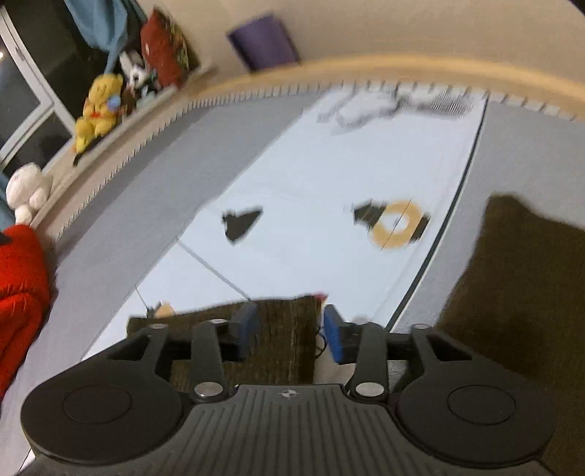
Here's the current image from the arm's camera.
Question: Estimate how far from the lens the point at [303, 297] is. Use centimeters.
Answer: 22.8 cm

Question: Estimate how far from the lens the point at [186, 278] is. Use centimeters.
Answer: 32.2 cm

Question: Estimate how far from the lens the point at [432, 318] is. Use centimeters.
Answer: 17.8 cm

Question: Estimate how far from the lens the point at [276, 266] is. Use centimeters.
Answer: 27.4 cm

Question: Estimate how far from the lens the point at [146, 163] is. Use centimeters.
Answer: 76.7 cm

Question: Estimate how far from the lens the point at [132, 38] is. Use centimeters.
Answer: 97.3 cm

